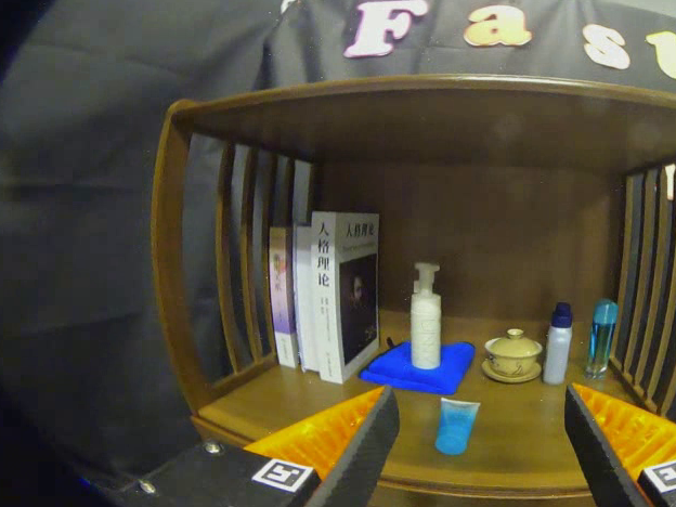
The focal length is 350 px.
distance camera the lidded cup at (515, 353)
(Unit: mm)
409
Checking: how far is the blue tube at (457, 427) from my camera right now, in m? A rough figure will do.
0.32
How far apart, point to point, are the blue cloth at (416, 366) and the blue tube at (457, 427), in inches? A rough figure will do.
6
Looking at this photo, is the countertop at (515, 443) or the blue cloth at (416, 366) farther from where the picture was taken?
blue cloth
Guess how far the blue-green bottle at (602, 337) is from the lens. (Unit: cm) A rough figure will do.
37
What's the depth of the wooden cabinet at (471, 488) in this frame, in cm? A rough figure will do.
23
